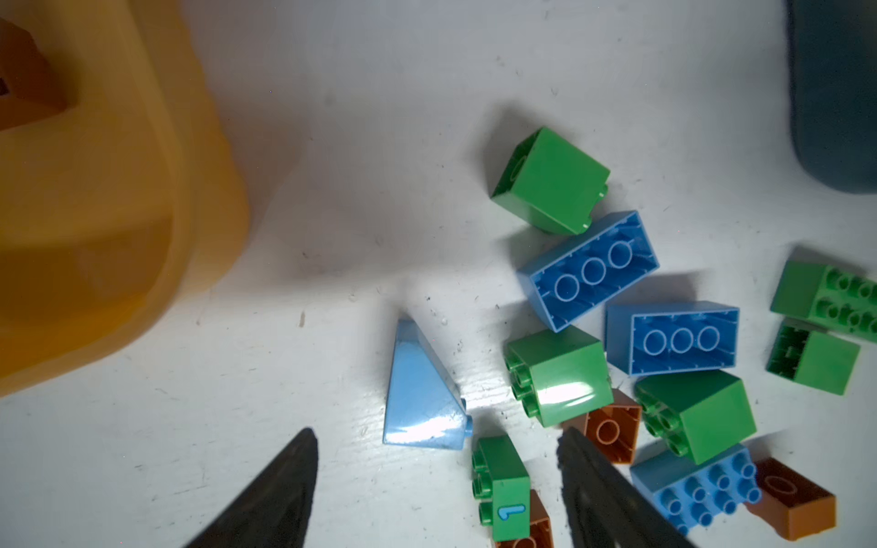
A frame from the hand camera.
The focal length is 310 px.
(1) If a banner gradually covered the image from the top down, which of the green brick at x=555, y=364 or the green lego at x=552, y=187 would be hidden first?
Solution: the green lego
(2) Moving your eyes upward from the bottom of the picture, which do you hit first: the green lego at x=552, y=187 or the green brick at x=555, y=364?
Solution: the green brick
